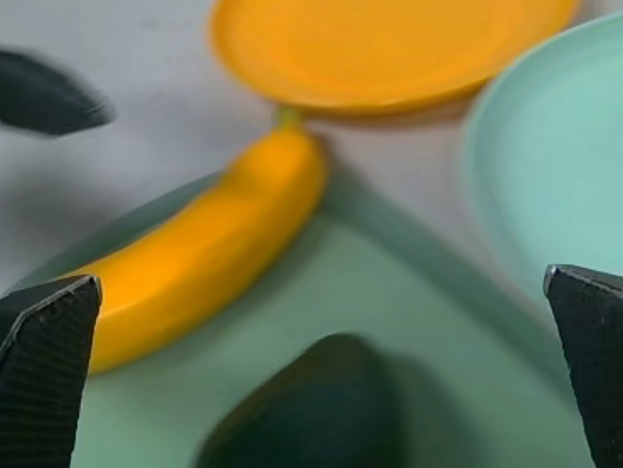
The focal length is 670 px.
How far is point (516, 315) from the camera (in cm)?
22.7
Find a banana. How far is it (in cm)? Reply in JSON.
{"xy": [187, 268], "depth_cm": 23.8}
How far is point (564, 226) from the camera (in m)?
0.240
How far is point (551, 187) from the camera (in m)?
0.253
